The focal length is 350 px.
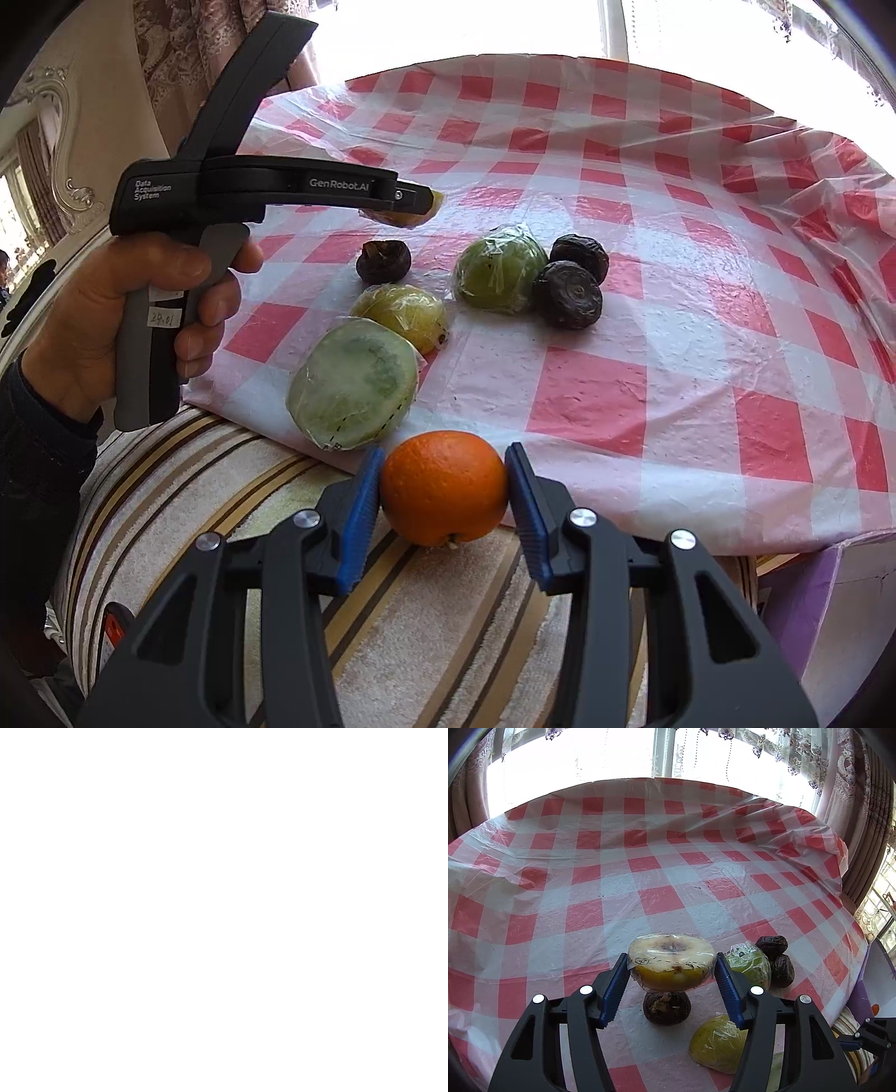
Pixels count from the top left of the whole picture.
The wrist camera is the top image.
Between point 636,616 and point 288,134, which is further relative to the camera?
point 288,134

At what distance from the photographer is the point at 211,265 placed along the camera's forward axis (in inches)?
4.71

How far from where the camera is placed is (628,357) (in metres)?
0.169

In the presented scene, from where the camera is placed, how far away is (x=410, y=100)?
472mm

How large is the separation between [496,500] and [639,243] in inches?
9.72

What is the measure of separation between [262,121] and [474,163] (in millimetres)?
328

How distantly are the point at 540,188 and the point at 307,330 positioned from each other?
0.917 ft

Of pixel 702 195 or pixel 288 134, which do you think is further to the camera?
pixel 288 134

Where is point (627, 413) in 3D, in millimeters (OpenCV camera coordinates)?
(86, 22, 148)

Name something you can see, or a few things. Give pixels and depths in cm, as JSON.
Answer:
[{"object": "orange", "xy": [445, 484], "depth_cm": 9.7}]

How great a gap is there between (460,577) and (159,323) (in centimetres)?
17.1

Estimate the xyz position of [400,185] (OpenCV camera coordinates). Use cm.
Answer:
(-2.6, -10.2, 17.2)

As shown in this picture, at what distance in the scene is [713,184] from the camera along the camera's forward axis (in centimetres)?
33.7

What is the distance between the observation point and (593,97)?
1.294 ft

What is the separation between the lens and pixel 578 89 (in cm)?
39.8

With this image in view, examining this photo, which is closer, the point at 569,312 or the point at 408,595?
the point at 408,595

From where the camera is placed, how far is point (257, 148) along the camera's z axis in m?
0.359

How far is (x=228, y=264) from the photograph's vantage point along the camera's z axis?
0.138 metres
